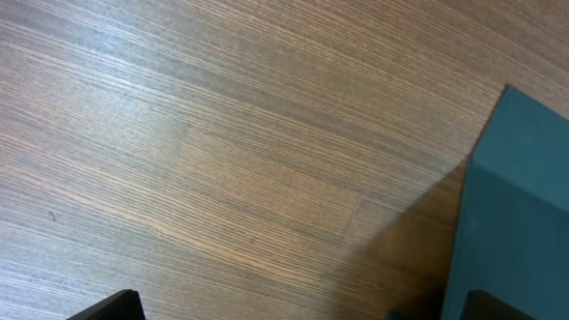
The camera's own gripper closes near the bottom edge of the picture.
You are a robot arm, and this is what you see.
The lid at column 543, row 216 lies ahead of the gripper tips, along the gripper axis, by 214 mm.
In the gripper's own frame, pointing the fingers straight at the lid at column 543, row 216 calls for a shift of 237 mm to the right and 100 mm down.
